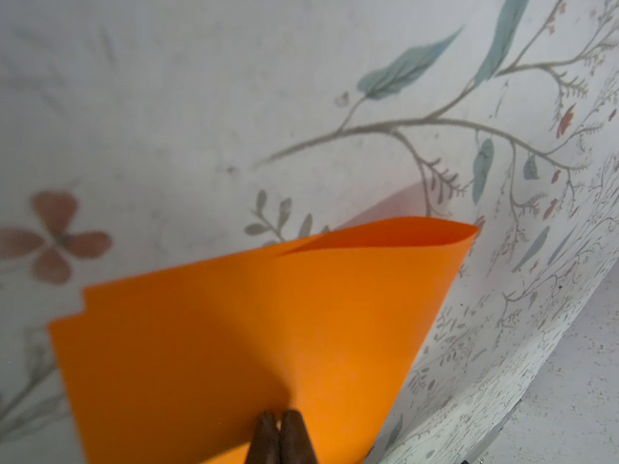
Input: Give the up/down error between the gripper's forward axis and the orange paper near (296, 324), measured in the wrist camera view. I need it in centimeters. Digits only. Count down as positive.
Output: -3.5
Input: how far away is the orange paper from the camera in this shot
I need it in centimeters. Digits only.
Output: 8.0
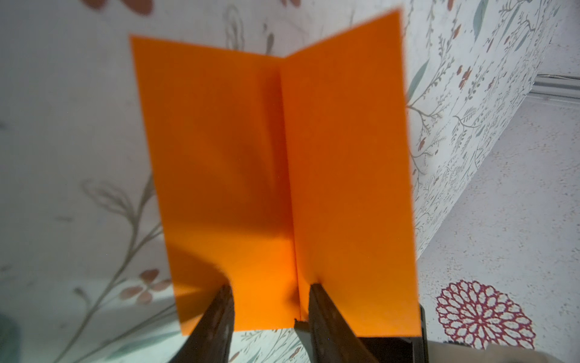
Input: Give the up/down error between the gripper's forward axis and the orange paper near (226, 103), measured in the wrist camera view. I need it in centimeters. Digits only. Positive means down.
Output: -8.0
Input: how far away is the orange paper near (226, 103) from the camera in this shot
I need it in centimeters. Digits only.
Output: 5.8
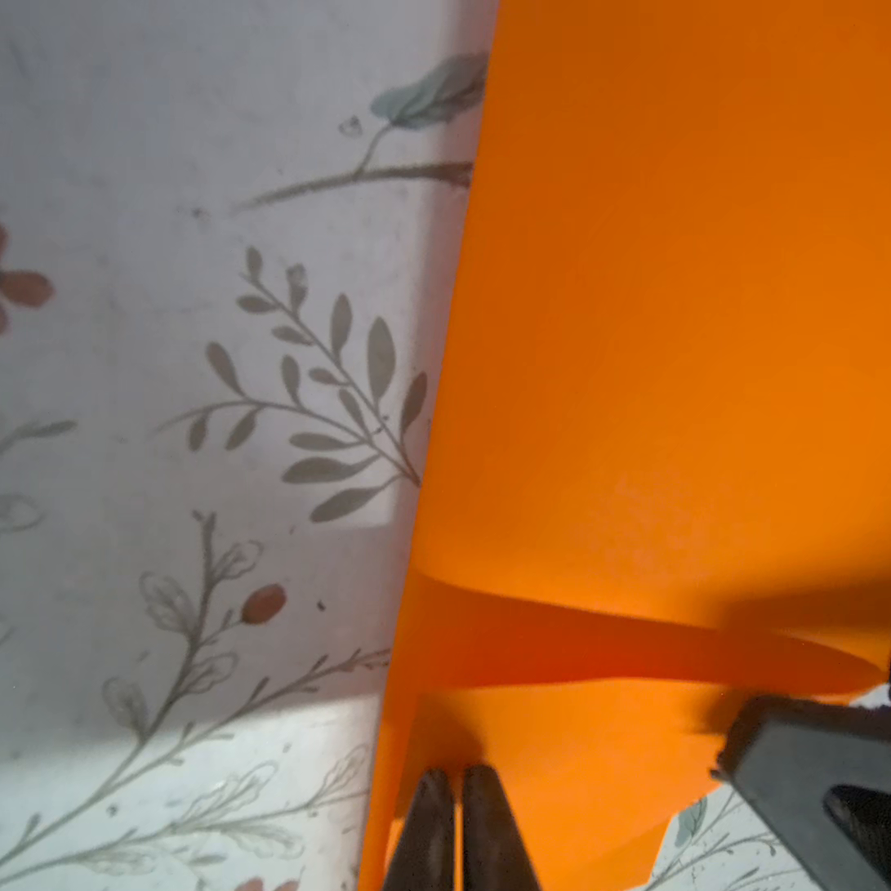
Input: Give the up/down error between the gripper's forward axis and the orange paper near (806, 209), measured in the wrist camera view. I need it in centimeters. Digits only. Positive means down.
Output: -8.6
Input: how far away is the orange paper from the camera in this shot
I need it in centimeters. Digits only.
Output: 8.4
